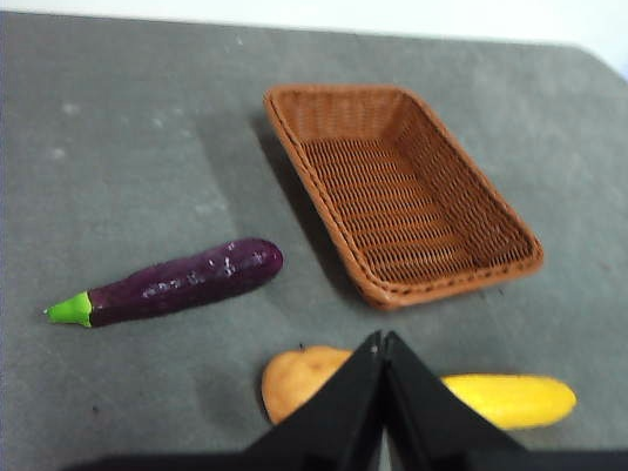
**Before the grasp: does the eggplant at column 176, row 282 fit within a 0.64 inches grip aperture? Answer yes or no.**
No.

**What depth would a depth sensor at the camera report for the potato at column 302, row 379? [inches] Number only.**
14

**What's the z-distance of the eggplant at column 176, row 282 from the camera? [inches] Number only.**
16

